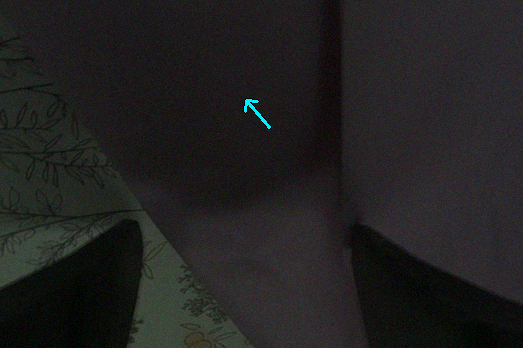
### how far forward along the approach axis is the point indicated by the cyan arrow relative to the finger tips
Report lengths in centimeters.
Looks like 2.1cm.

